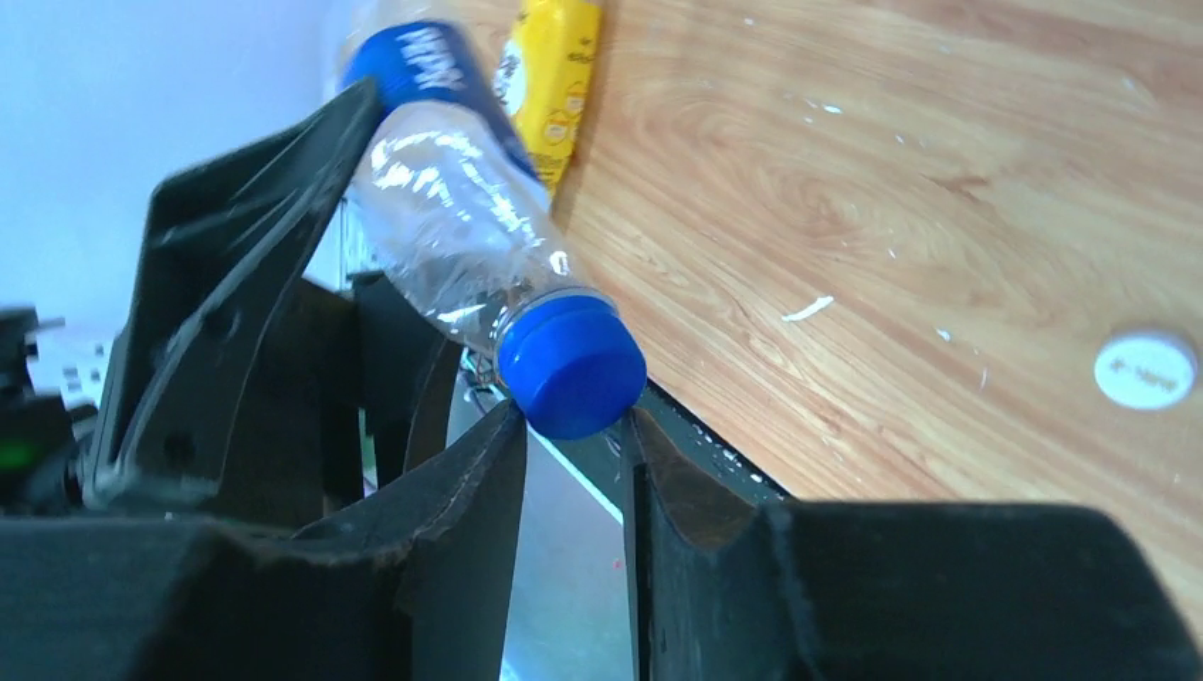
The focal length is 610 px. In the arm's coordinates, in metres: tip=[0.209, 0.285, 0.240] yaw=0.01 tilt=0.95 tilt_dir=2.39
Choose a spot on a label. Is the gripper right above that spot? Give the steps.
Label: pixel (414, 56)
Where the gripper would land: (911, 280)
Error right in the picture ≈ -0.066 m
Error up in the picture ≈ 0.088 m
Picture right, in the arm's axes = (cos(yaw), sin(yaw)) = (cos(0.01), sin(0.01)) = (1.000, 0.010)
Picture up, in the arm's axes = (-sin(yaw), cos(yaw)) = (-0.010, 1.000)
Move = error right × picture right + error up × picture up = -0.066 × (1.000, 0.010) + 0.088 × (-0.010, 1.000) = (-0.067, 0.087) m
Goal = tip + move = (0.209, 0.285) + (-0.067, 0.087) = (0.142, 0.372) m
Distance to move = √((-0.067)² + 0.087²) = 0.110 m
Lined up (within 0.02 m)? 0.110 ≥ 0.02, so no
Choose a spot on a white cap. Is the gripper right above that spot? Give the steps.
White cap: pixel (1146, 365)
Where the gripper would land: (911, 280)
Error right in the picture ≈ 0.094 m
Error up in the picture ≈ -0.020 m
Picture right, in the arm's axes = (cos(yaw), sin(yaw)) = (cos(0.01), sin(0.01)) = (1.000, 0.010)
Picture up, in the arm's axes = (-sin(yaw), cos(yaw)) = (-0.010, 1.000)
Move = error right × picture right + error up × picture up = 0.094 × (1.000, 0.010) + (-0.020) × (-0.010, 1.000) = (0.094, -0.019) m
Goal = tip + move = (0.209, 0.285) + (0.094, -0.019) = (0.303, 0.266) m
Distance to move = √(0.094² + (-0.019)²) = 0.096 m
Lined up (within 0.02 m)? 0.096 ≥ 0.02, so no
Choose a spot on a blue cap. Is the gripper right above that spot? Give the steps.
Blue cap: pixel (569, 358)
Where the gripper would land: (911, 280)
Error right in the picture ≈ 0.016 m (as if seen from straight overhead; perspective puts the point's pixel left of the landing spot)
Error up in the picture ≈ 0.020 m (as if seen from straight overhead; perspective puts the point's pixel below the landing spot)
Picture right, in the arm's axes = (cos(yaw), sin(yaw)) = (cos(0.01), sin(0.01)) = (1.000, 0.010)
Picture up, in the arm's axes = (-sin(yaw), cos(yaw)) = (-0.010, 1.000)
Move = error right × picture right + error up × picture up = 0.016 × (1.000, 0.010) + 0.020 × (-0.010, 1.000) = (0.016, 0.020) m
Goal = tip + move = (0.209, 0.285) + (0.016, 0.020) = (0.225, 0.305) m
Distance to move = √(0.016² + 0.020²) = 0.026 m
Lined up (within 0.02 m)? 0.026 ≥ 0.02, so no
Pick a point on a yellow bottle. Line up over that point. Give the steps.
Yellow bottle: pixel (541, 81)
Where the gripper would land: (911, 280)
Error right in the picture ≈ -0.224 m
Error up in the picture ≈ 0.108 m
Picture right, in the arm's axes = (cos(yaw), sin(yaw)) = (cos(0.01), sin(0.01)) = (1.000, 0.010)
Picture up, in the arm's axes = (-sin(yaw), cos(yaw)) = (-0.010, 1.000)
Move = error right × picture right + error up × picture up = -0.224 × (1.000, 0.010) + 0.108 × (-0.010, 1.000) = (-0.225, 0.106) m
Goal = tip + move = (0.209, 0.285) + (-0.225, 0.106) = (-0.016, 0.391) m
Distance to move = √((-0.225)² + 0.106²) = 0.249 m
Already lined up (within 0.02 m)? 0.249 ≥ 0.02, so no
